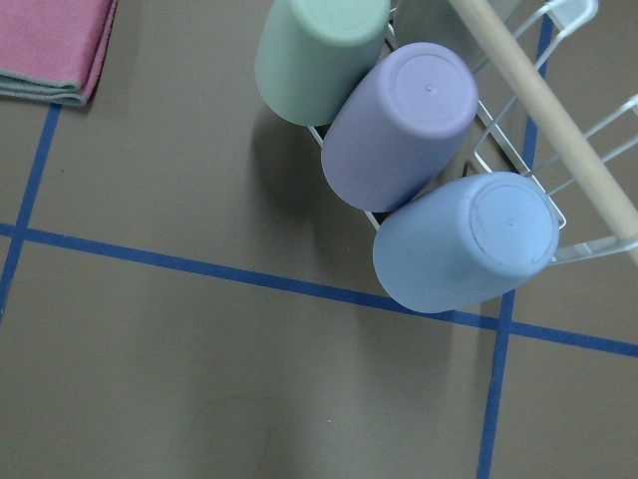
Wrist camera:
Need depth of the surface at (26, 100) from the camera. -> Close to 38.9cm.
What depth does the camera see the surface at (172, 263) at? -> Maybe 37.3cm.
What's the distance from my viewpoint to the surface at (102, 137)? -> Roughly 38.6cm.
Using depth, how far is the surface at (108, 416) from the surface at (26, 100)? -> About 27.1cm, straight-line.
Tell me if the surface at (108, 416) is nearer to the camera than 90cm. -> Yes.
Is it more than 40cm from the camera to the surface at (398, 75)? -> No.
